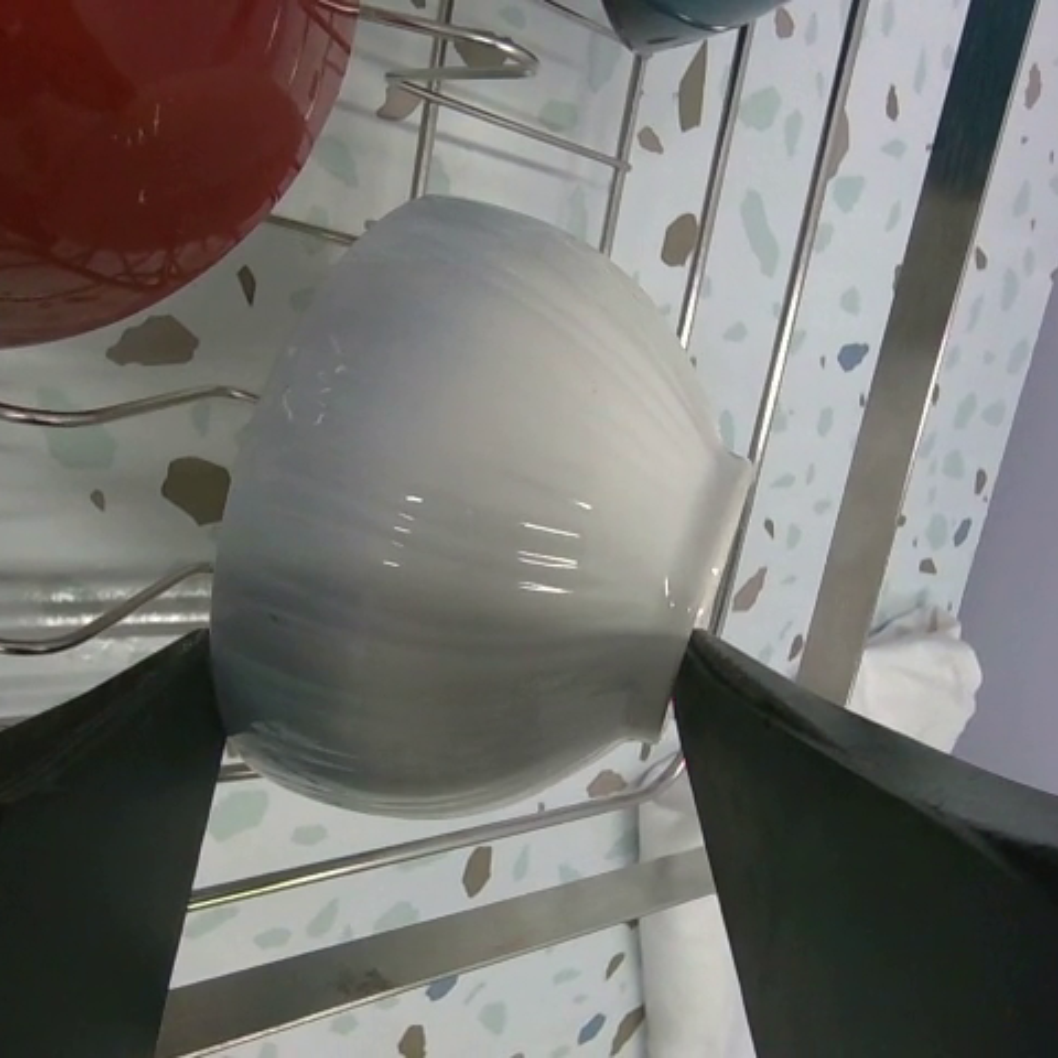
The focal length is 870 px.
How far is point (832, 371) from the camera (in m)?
0.344
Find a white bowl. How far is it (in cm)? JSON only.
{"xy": [461, 574], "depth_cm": 11.8}
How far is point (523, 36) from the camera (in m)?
0.234
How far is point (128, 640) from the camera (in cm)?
22.1
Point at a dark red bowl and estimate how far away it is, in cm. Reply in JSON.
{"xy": [20, 155], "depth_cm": 9.3}
